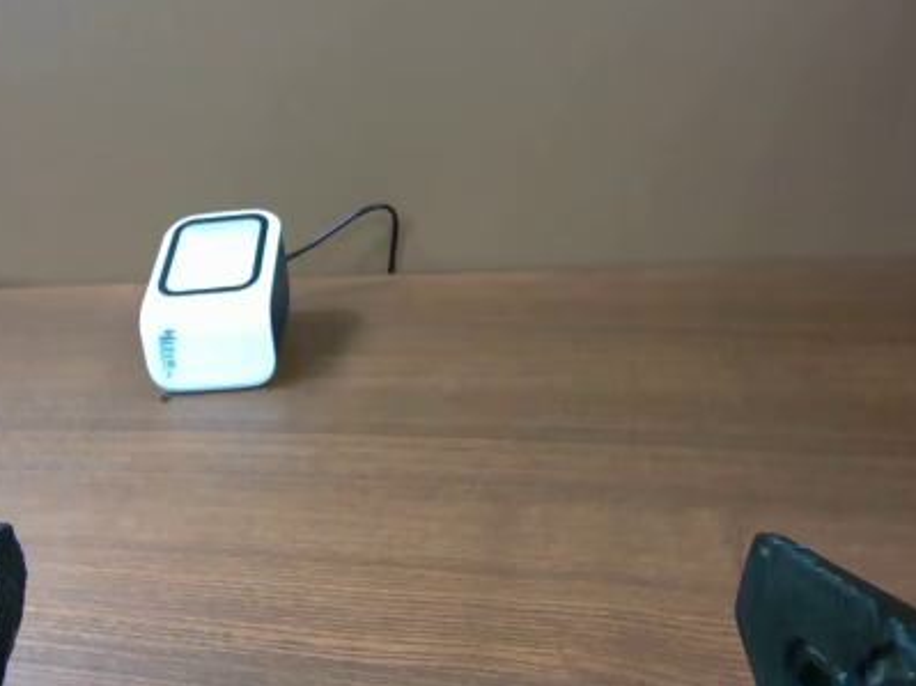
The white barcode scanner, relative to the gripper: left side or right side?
Easy: left.
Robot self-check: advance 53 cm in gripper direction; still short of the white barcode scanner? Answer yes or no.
no
